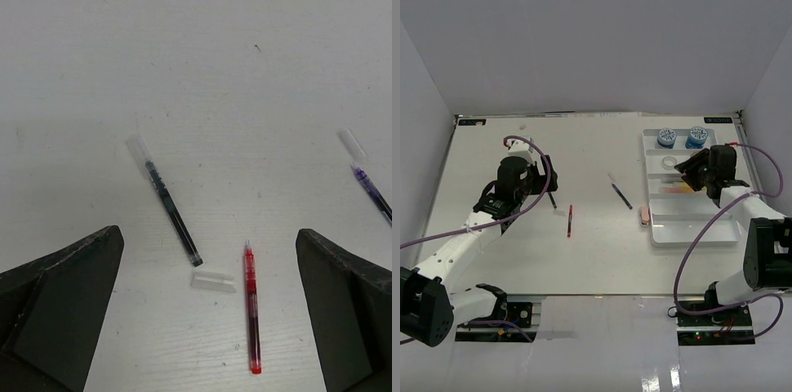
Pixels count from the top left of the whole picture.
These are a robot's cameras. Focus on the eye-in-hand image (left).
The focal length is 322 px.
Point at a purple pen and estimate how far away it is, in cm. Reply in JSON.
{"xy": [381, 206], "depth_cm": 36.6}
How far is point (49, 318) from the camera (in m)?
0.090
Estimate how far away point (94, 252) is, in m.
0.121
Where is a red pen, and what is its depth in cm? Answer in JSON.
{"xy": [252, 309], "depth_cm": 30.9}
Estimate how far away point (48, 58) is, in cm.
32.1
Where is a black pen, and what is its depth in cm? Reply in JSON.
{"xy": [171, 212], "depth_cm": 31.1}
